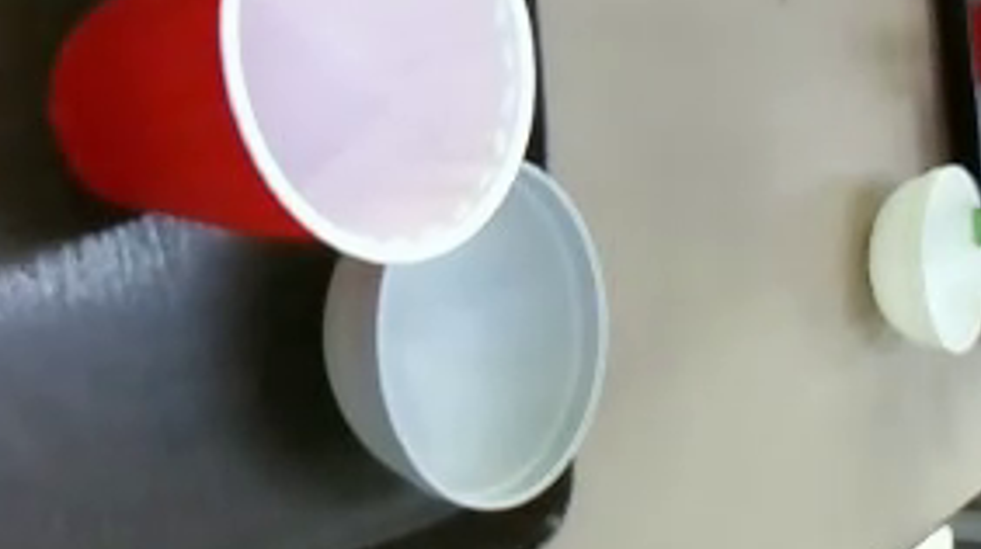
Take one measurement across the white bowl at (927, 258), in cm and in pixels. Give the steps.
Physical size ≈ 10.7 cm
Edges: (930, 171), (930, 345)
Apparent size = 345 − 171 = 174 px
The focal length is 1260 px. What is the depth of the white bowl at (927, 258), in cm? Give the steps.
Distance = focal length × physical size / apparent size = 1260 × 10.7 / 174 = 77.5 cm
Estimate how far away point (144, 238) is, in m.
0.37
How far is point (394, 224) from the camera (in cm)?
30.6
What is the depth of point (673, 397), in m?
0.59
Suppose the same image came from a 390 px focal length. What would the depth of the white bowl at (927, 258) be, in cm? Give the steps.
Distance = focal length × physical size / apparent size = 390 × 10.7 / 174 = 24.0 cm
